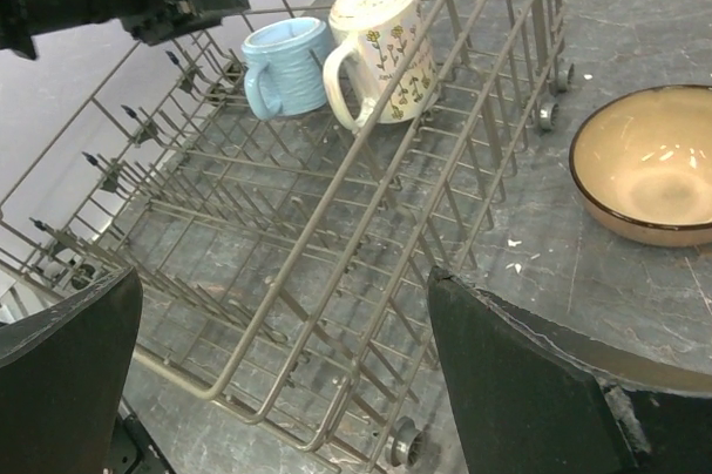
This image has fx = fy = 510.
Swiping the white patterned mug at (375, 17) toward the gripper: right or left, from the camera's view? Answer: Left.
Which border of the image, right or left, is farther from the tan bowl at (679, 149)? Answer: Left.
